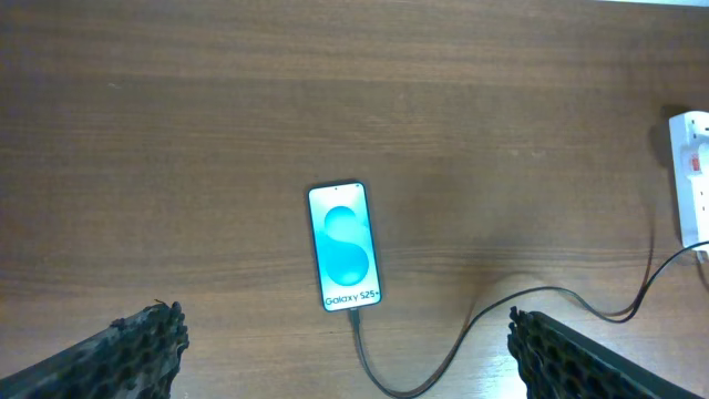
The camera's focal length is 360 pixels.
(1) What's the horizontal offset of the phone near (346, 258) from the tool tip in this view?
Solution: Left 0.011 meters.
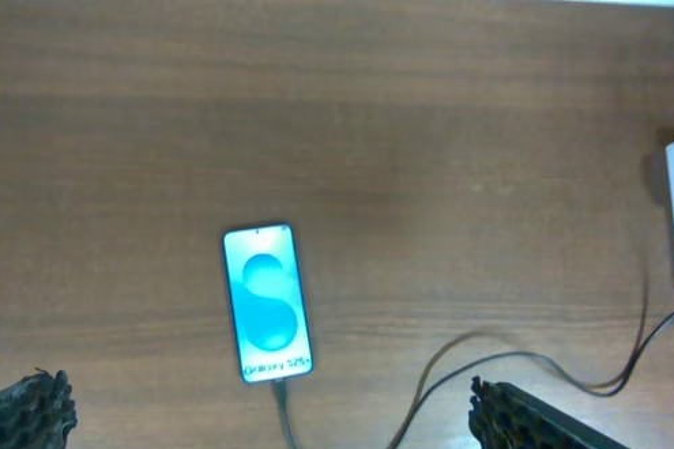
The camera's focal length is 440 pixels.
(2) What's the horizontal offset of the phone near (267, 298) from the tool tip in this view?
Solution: Left 0.014 meters.
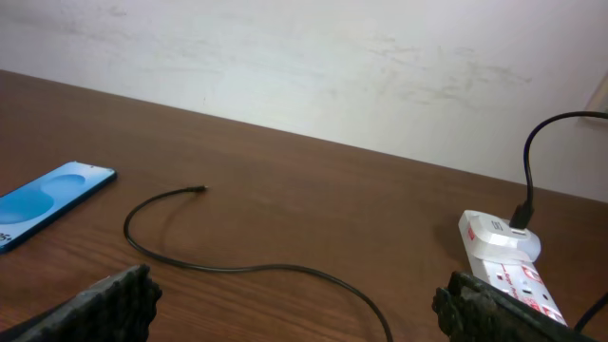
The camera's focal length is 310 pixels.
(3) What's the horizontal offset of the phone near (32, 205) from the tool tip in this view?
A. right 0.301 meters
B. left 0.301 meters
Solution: B.
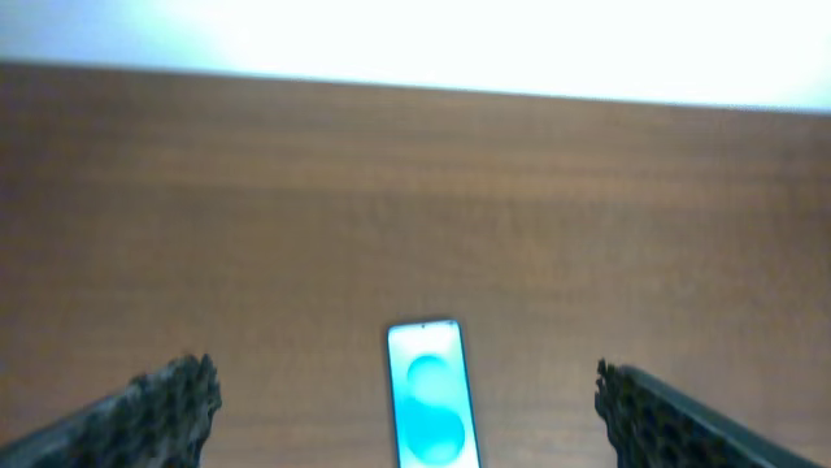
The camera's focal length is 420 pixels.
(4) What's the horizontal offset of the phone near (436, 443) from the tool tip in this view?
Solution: Right 0.019 meters.
